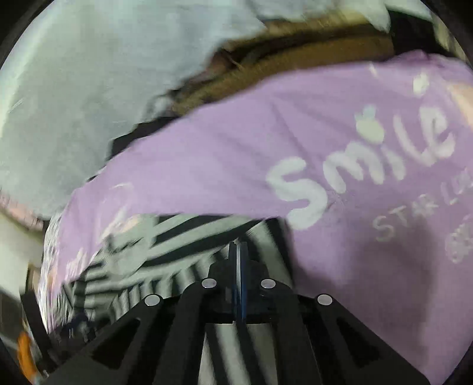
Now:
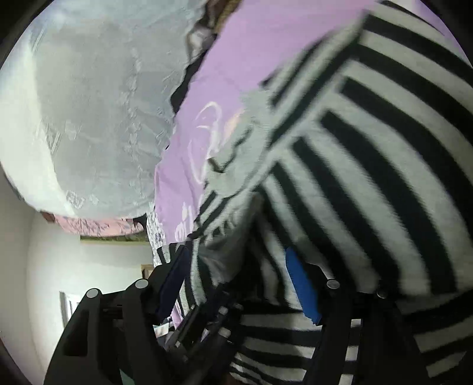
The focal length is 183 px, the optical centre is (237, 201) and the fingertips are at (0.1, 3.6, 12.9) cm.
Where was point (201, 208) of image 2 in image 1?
[90, 267]
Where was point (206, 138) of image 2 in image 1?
[115, 210]
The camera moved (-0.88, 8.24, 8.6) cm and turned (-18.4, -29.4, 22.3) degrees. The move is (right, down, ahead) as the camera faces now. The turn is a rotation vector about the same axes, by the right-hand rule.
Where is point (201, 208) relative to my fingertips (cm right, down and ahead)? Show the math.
Same point in image 1: (90, 267)
Lens distortion: too large to triangulate
Estimated depth: about 31.4 cm
Right of the camera = (x - centre x) * depth / focal length = (201 - 237) * 31.4 / 183 = -6.2 cm
Down from the camera = (y - centre y) * depth / focal length = (208 - 201) * 31.4 / 183 = 1.2 cm
Offset = (right, down, depth) - fingertips = (-6.2, 1.2, 31.4) - (0.1, 3.6, 12.9) = (-6.3, -2.4, 18.5) cm
Would the fingertips close on that exact spot? no
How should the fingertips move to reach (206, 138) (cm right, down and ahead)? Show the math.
Same point in image 1: (115, 210)
Lens distortion: too large to triangulate
Estimated depth: about 32.1 cm
Right of the camera: about -5.8 cm
Down from the camera: about -11.6 cm
Offset = (right, down, depth) - fingertips = (-5.8, -11.6, 32.1) - (0.1, 3.6, 12.9) = (-5.9, -15.2, 19.2) cm
Would the fingertips close on that exact spot? no
